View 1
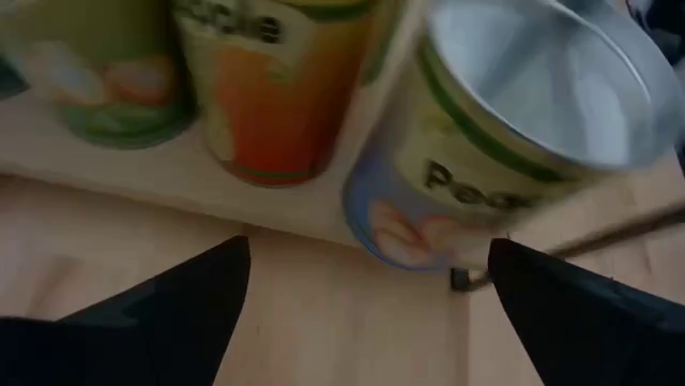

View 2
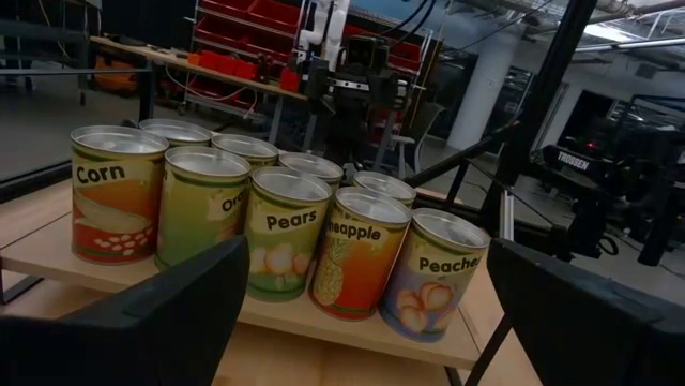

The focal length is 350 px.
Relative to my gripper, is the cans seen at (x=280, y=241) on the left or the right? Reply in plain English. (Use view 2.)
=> The cans seen at (x=280, y=241) lies to the gripper's left.
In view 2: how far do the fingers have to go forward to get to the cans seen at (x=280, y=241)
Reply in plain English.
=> The cans seen at (x=280, y=241) lies ahead of the gripper tips, along the gripper axis, by 141 millimetres.
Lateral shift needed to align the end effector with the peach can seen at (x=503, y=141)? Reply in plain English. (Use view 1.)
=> The side offset from the fingertips to the peach can seen at (x=503, y=141) works out to 26 millimetres right.
